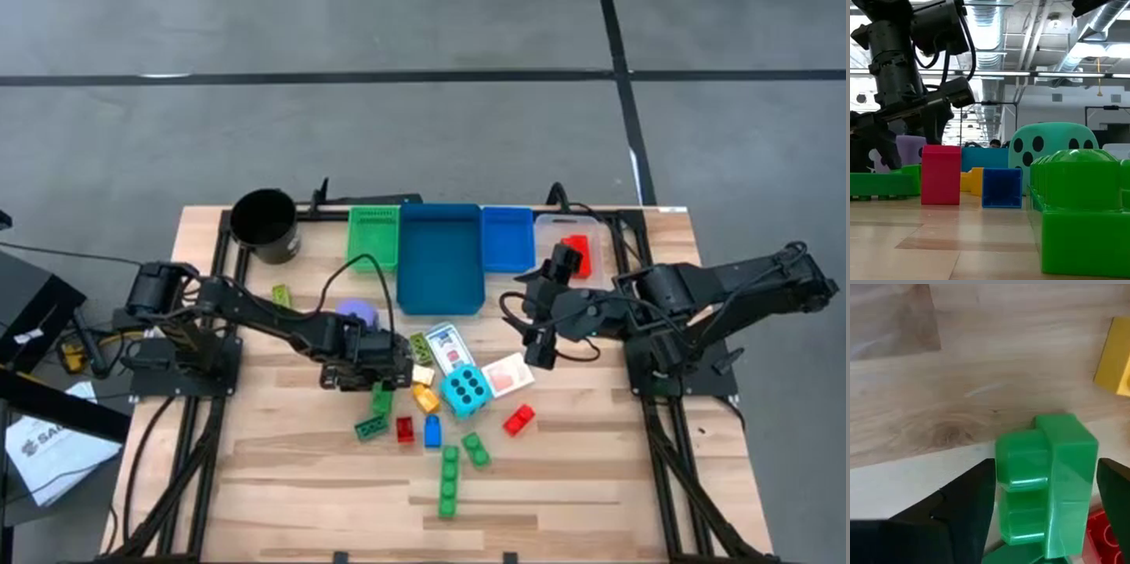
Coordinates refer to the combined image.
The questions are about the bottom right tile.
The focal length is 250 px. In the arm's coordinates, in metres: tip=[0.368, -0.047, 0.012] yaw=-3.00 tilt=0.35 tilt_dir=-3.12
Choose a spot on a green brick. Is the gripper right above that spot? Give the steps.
Green brick: pixel (1044, 482)
Where the gripper would land: (1050, 470)
Error right in the picture ≈ -0.007 m
Error up in the picture ≈ 0.001 m
Picture right, in the arm's axes = (cos(yaw), sin(yaw)) = (cos(-3.00), sin(-3.00)) = (-0.990, -0.141)
Picture up, in the arm's axes = (-sin(yaw), cos(yaw)) = (0.141, -0.990)
Move = error right × picture right + error up × picture up = -0.007 × (-0.990, -0.141) + 0.001 × (0.141, -0.990) = (0.007, 0.000) m
Target = tip + move = (0.368, -0.047) + (0.007, 0.000) = (0.375, -0.047) m
Length of the move = √(0.007² + 0.000²) = 0.007 m
Lined up (within 0.02 m)? 0.007 < 0.02, so yes
